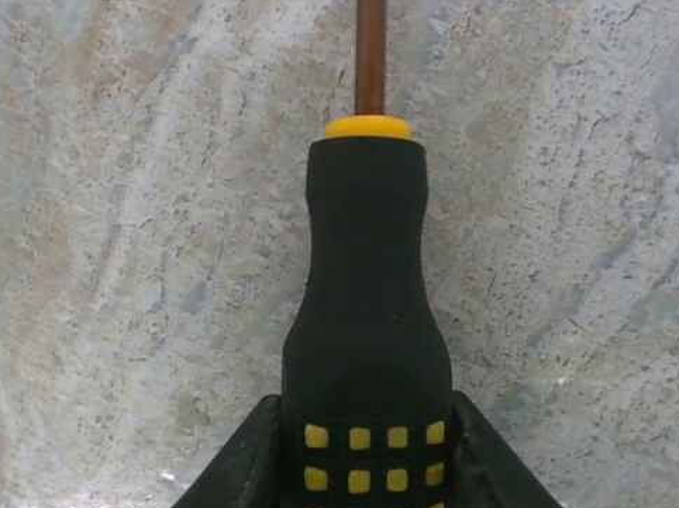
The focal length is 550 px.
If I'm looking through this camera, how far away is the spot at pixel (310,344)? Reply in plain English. 77 mm from the camera.
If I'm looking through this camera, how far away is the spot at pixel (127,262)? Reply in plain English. 100 mm from the camera.
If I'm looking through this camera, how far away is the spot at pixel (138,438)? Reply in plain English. 103 mm from the camera.
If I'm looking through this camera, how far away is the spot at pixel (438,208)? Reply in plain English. 95 mm from the camera.
